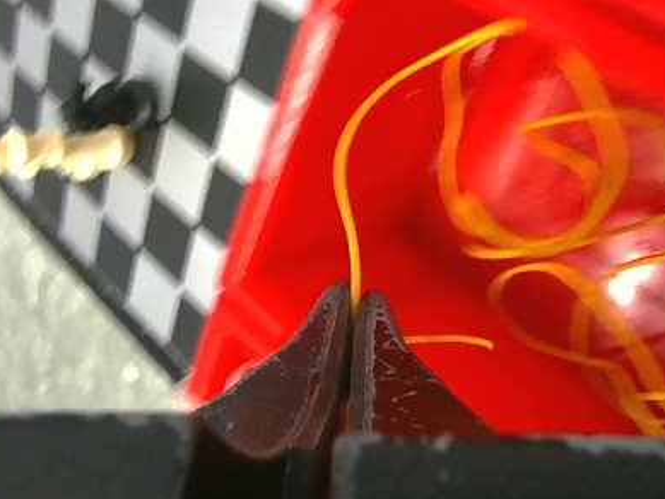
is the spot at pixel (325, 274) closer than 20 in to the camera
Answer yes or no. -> yes
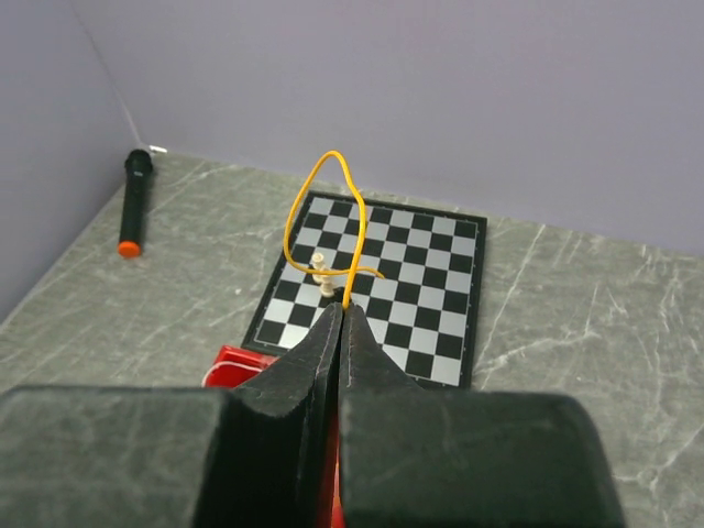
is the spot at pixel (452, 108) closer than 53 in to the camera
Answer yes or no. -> yes
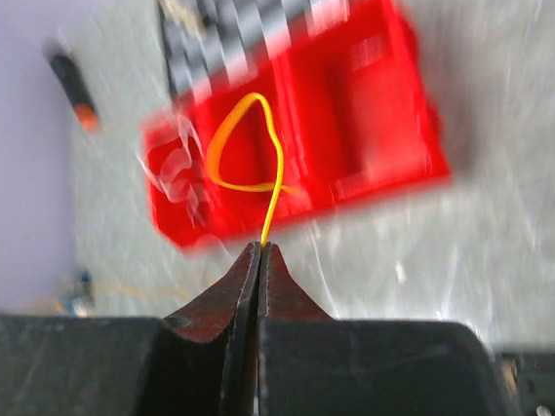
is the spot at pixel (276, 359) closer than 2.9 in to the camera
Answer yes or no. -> yes
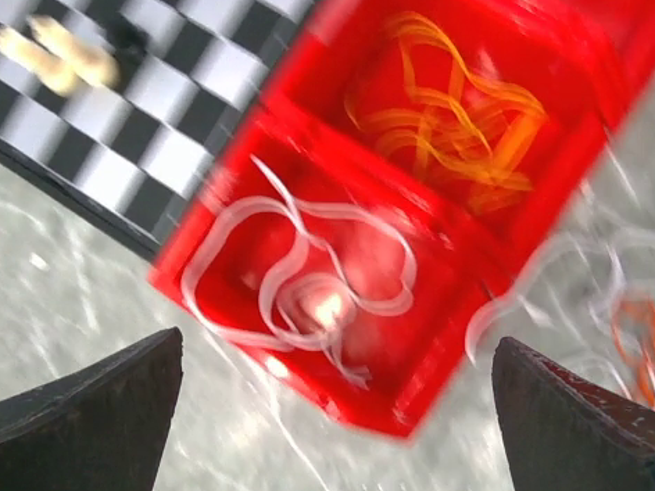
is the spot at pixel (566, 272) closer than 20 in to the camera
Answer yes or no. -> yes
